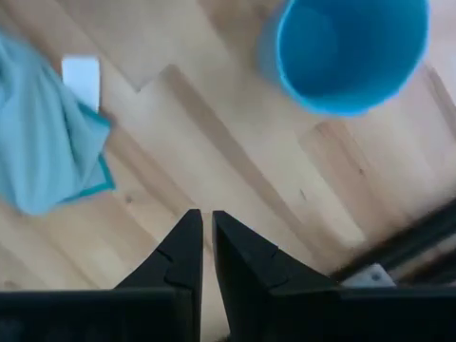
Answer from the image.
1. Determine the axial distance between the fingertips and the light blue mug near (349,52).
173 millimetres
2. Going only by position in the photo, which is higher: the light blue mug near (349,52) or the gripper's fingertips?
the light blue mug near (349,52)
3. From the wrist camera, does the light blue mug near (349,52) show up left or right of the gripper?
right
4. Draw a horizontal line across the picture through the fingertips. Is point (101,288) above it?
no
